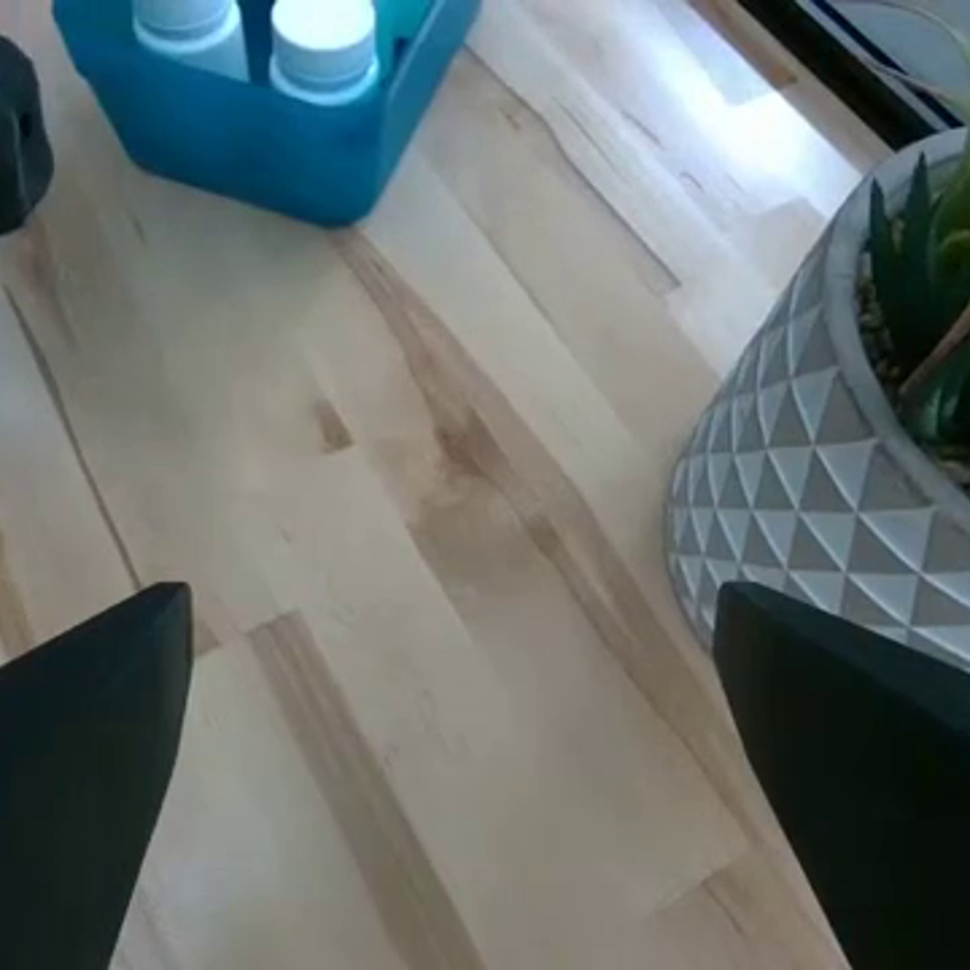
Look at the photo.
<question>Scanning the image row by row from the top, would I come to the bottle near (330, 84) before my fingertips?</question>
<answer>yes</answer>
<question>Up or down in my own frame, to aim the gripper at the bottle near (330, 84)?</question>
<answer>up</answer>
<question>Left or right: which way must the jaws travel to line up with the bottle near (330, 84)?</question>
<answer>left</answer>
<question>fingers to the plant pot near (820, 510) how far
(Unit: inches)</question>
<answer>4.8 inches</answer>
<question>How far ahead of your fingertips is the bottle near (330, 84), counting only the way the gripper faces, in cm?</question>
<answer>23.4 centimetres</answer>
